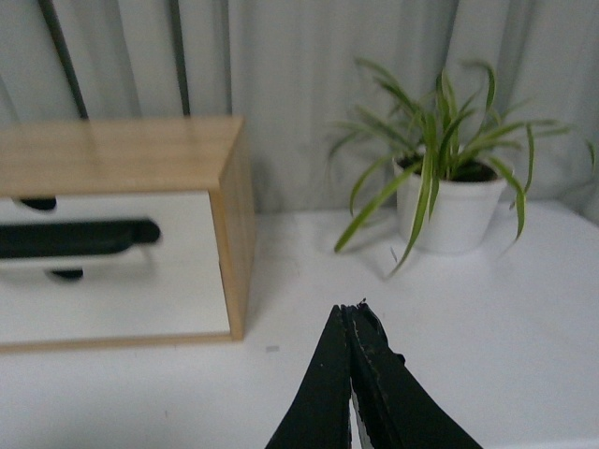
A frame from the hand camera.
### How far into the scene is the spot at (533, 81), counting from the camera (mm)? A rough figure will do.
~560 millimetres

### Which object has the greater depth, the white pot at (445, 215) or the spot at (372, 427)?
the white pot at (445, 215)

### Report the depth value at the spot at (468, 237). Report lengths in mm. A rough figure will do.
~559 millimetres

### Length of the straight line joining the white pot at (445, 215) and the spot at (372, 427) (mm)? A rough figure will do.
~508 millimetres

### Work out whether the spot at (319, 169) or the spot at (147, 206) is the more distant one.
the spot at (319, 169)

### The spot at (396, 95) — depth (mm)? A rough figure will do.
~579 millimetres

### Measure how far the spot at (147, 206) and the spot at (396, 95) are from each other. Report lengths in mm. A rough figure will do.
~422 millimetres

